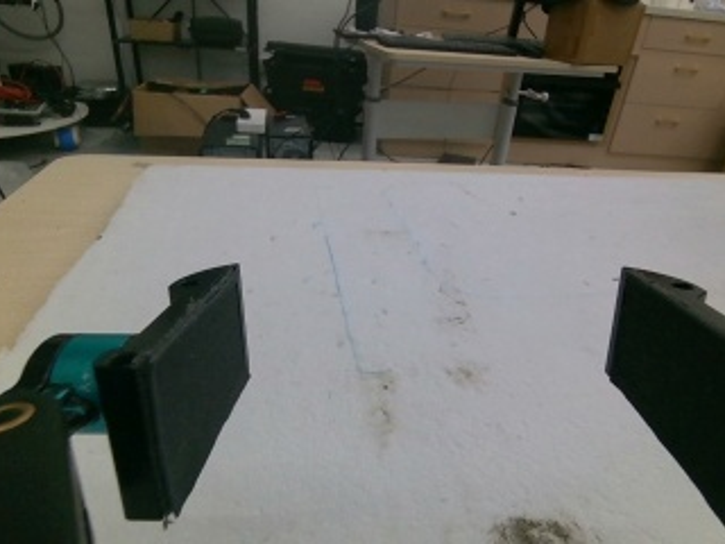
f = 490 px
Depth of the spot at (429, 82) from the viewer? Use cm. 239.9cm
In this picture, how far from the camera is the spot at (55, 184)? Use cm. 40.3cm
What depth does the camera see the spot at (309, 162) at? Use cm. 44.1cm
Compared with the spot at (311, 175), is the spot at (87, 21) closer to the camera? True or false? False
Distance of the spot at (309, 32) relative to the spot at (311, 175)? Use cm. 272.0cm
